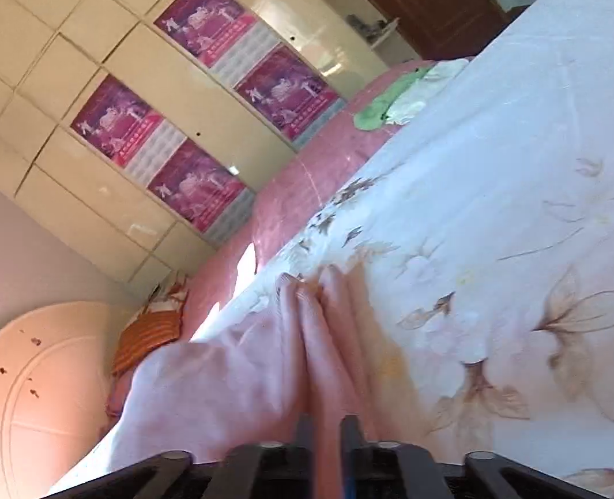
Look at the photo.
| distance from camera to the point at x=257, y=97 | 2346 mm. |
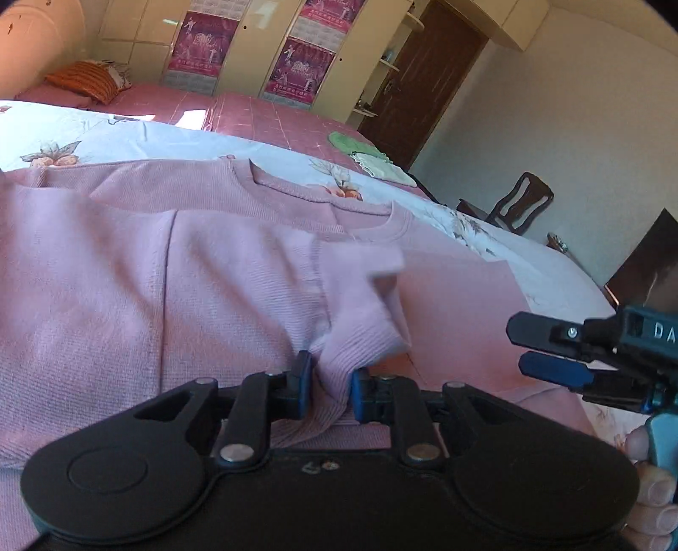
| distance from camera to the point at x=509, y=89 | 2226 mm. |
